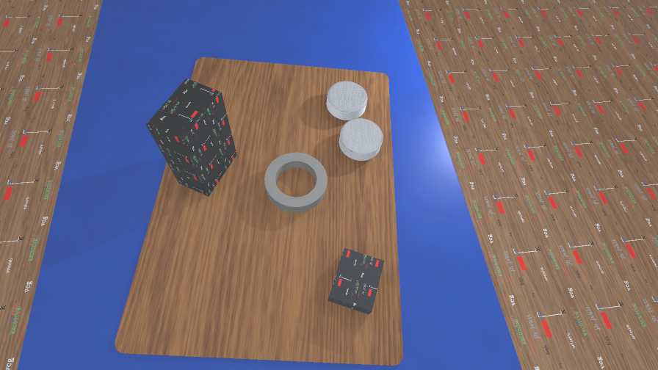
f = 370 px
Of the can at (346, 100) and the box at (356, 281), the one farther from the camera is the can.
Of point (355, 198) and point (570, 117), the one farther from the camera is point (570, 117).
Of point (96, 108) and point (396, 324), the one farther from the camera is point (96, 108).
Of point (297, 122) and point (628, 237), the one farther from the camera is point (628, 237).
From the lens, point (367, 80) is about 0.851 m away.
Straight-line distance, the box at (356, 281) to point (570, 117): 2.064 m.
In the real scene, point (297, 122) and the can at (346, 100) are separated by 0.111 m, point to point.
